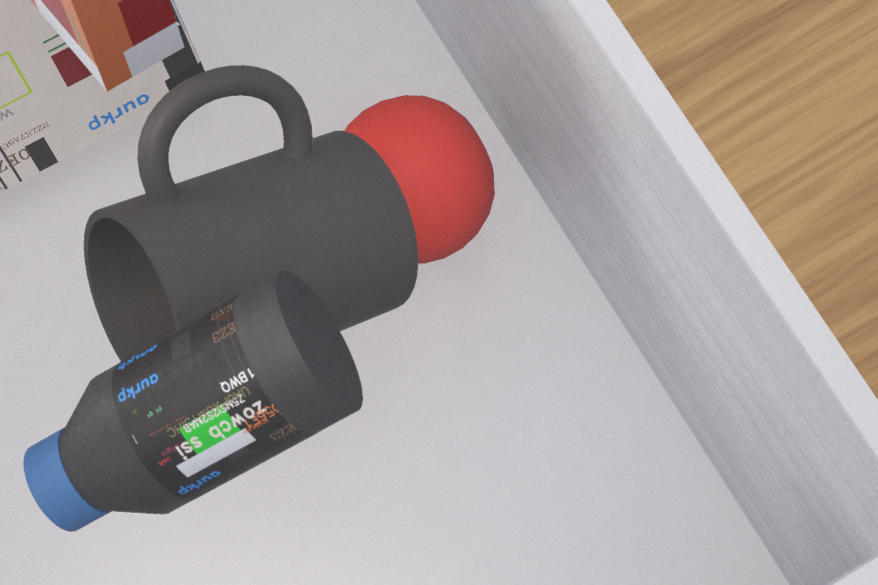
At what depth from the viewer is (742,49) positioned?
2.185 feet

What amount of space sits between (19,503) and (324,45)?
21.9cm

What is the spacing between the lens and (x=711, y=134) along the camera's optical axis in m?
0.655

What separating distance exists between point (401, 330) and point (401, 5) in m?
0.140

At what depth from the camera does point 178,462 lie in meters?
0.473

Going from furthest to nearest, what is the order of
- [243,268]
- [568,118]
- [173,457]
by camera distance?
[568,118], [243,268], [173,457]

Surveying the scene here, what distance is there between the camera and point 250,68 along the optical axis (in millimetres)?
528

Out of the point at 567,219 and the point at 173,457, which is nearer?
the point at 173,457

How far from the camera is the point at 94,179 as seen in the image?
2.123 ft

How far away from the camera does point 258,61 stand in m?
0.662

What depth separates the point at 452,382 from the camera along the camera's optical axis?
0.622 meters

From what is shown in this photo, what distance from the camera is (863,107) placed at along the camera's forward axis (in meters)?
0.658

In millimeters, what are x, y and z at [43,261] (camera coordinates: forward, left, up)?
(637, 156, 12)

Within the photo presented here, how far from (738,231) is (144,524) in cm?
26.5

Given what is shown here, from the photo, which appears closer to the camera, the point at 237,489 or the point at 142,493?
the point at 142,493

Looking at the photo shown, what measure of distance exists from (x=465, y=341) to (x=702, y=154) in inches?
7.10

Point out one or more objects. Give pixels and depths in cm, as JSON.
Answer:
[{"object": "bottle", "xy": [198, 408], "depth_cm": 46.7}]

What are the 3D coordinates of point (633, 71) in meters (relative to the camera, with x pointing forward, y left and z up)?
(0.477, -0.057, 0.065)
